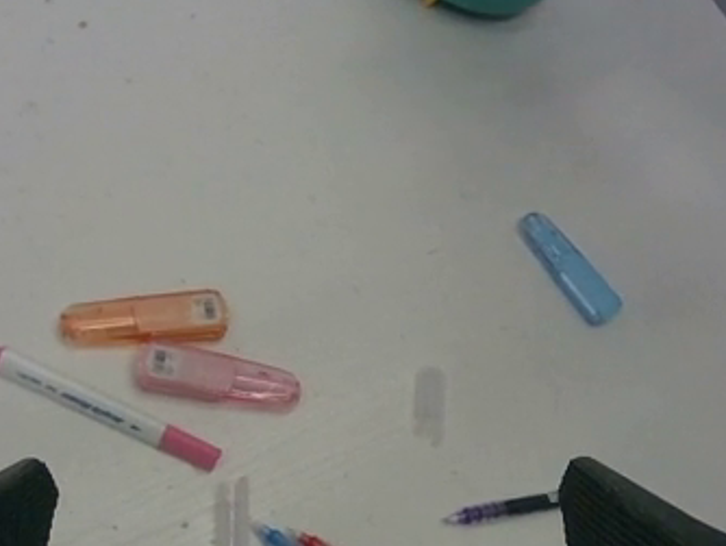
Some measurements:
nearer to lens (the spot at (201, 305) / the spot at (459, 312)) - the spot at (201, 305)
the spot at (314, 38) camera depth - 588 mm
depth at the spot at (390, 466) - 447 mm
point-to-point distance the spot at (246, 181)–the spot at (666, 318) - 289 mm
